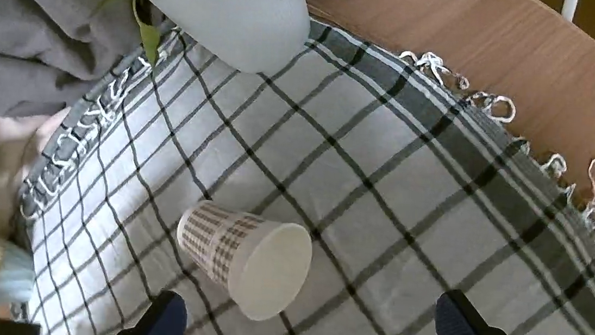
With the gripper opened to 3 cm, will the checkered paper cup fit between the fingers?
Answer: No.
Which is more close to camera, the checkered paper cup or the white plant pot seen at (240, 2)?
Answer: The checkered paper cup.
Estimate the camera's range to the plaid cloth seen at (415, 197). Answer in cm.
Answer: 24.8 cm.
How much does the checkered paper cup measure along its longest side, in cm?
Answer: 10.1 cm.
